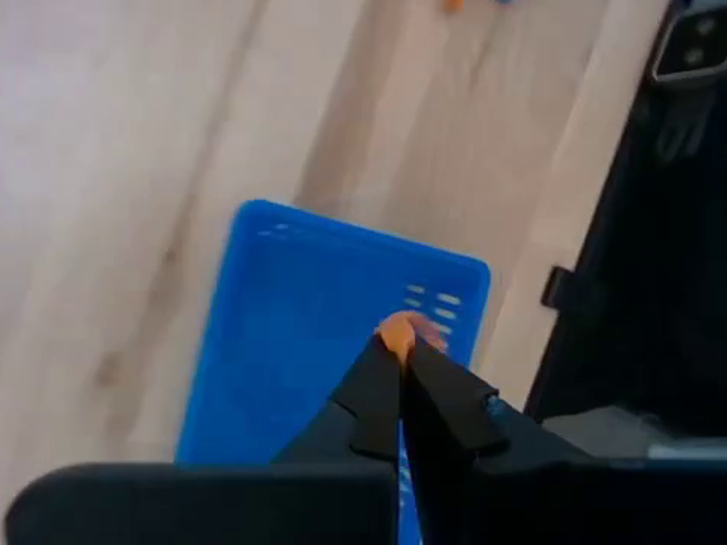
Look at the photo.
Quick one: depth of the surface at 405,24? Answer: Its depth is about 9.5 inches.
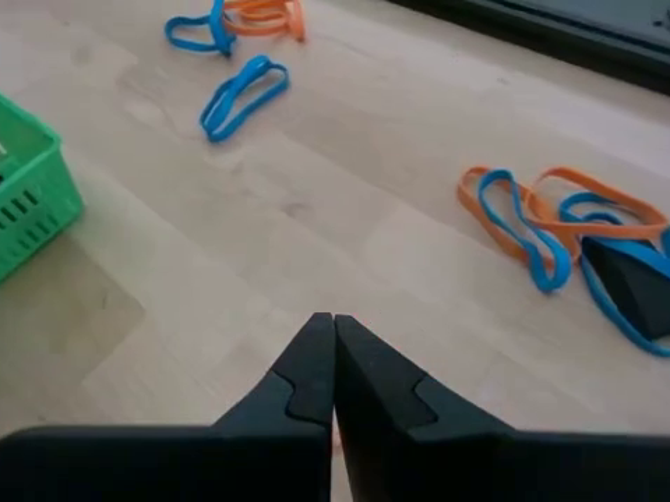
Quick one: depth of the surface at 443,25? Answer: Its depth is about 13.5 inches.
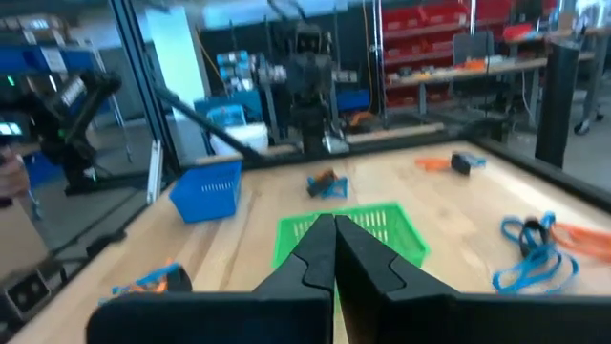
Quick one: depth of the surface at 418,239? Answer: Its depth is about 12.1 inches.
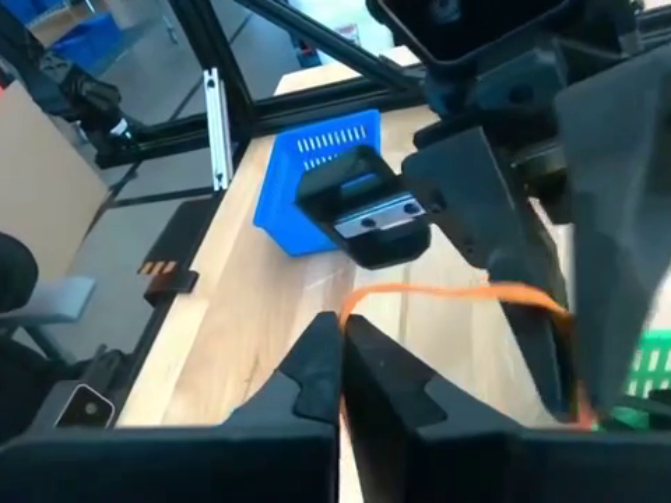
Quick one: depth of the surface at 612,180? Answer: Its depth is about 4.4 inches.
